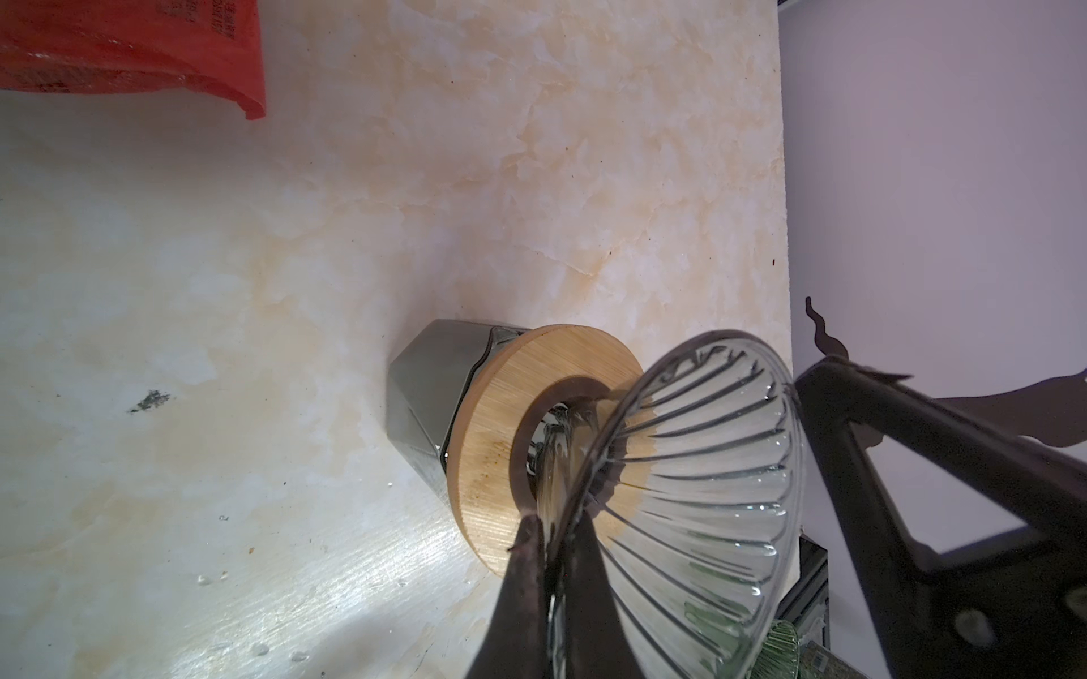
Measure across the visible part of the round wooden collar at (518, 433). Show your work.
Physical size ≈ 8.4 cm
Endpoints: (457, 522), (591, 328)
Size in the image = √((591 − 457)² + (522 − 328)²) = 236 px
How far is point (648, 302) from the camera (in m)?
0.333
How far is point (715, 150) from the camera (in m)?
0.378
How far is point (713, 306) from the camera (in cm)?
38.6
